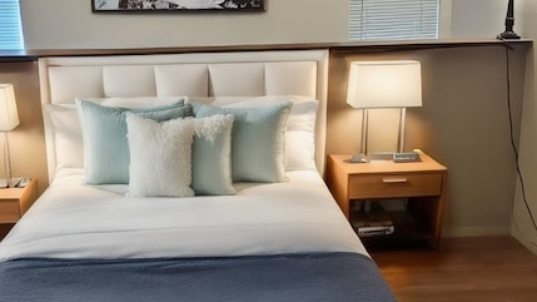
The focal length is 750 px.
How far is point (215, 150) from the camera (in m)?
3.494
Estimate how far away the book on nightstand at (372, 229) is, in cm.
421.5
